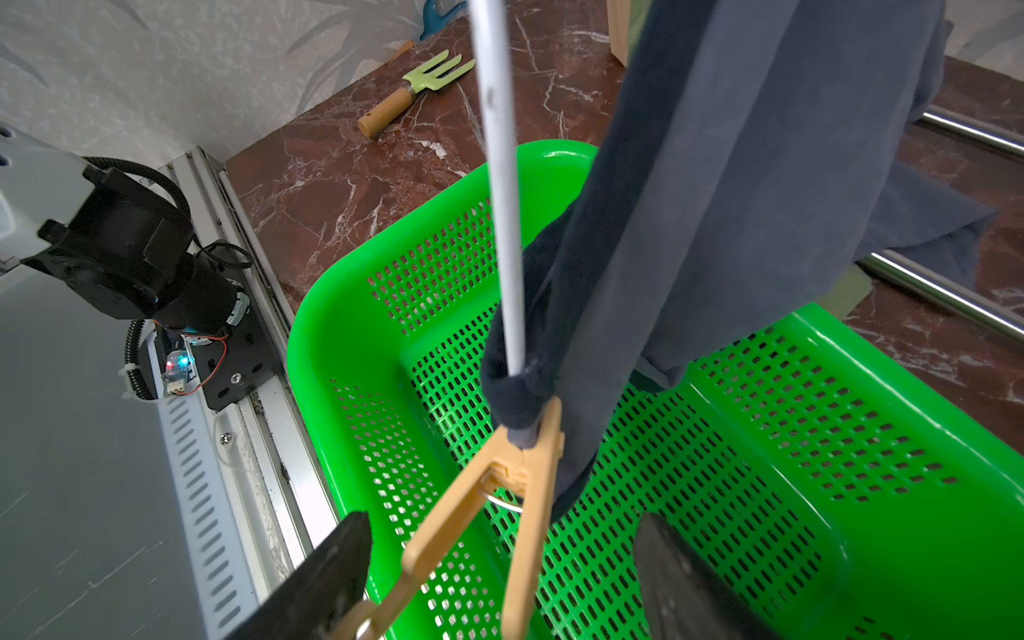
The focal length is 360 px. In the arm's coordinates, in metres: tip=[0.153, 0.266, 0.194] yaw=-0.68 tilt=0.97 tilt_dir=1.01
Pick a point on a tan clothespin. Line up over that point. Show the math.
Tan clothespin: at (510, 468)
Spot straight below the gripper: (545, 531)
Gap right in the image ≈ 0.004 m
Gap up in the image ≈ 0.013 m
Image right, in the arm's axes = (cos(yaw), sin(yaw)) = (cos(-0.68), sin(-0.68)) = (0.778, -0.629)
Image up, in the arm's axes = (-sin(yaw), cos(yaw)) = (0.629, 0.778)
Move = gap right × image right + gap up × image up = 0.004 × (0.778, -0.629) + 0.013 × (0.629, 0.778) = (0.011, 0.008) m
Target = tip + move = (0.153, 0.266) + (0.011, 0.008) = (0.164, 0.274) m
Distance to move = √(0.011² + 0.008²) = 0.014 m
Lined up to begin with (within 0.02 m)? 0.014 < 0.02, so yes
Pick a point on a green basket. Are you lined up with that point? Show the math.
Green basket: at (844, 496)
Spot straight below the gripper: (545, 531)
Gap right in the image ≈ 0.183 m
Gap up in the image ≈ 0.019 m
Image right, in the arm's axes = (cos(yaw), sin(yaw)) = (cos(-0.68), sin(-0.68)) = (0.778, -0.629)
Image up, in the arm's axes = (-sin(yaw), cos(yaw)) = (0.629, 0.778)
Move = gap right × image right + gap up × image up = 0.183 × (0.778, -0.629) + 0.019 × (0.629, 0.778) = (0.154, -0.100) m
Target = tip + move = (0.153, 0.266) + (0.154, -0.100) = (0.307, 0.166) m
Distance to move = √(0.154² + (-0.100)²) = 0.184 m
Lined up (within 0.02 m)? 0.184 ≥ 0.02, so no
